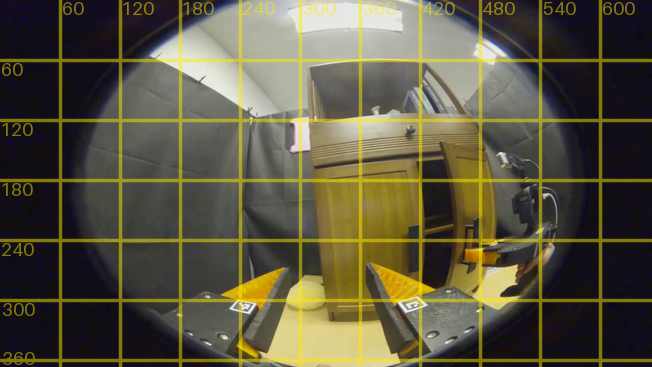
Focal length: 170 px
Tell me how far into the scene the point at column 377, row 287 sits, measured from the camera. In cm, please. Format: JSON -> {"answer_cm": 8.8}
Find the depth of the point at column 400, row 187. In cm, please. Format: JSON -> {"answer_cm": 29.3}
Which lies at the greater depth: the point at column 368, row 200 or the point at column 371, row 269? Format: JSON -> {"answer": "point at column 368, row 200"}
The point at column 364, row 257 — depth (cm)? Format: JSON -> {"answer_cm": 28.3}
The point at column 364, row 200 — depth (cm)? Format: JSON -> {"answer_cm": 30.0}
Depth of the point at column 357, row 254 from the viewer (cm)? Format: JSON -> {"answer_cm": 28.7}
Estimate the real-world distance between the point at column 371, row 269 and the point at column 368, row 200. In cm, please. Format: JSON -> {"answer_cm": 19.6}
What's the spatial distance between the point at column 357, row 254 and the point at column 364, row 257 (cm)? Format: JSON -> {"answer_cm": 1.7}
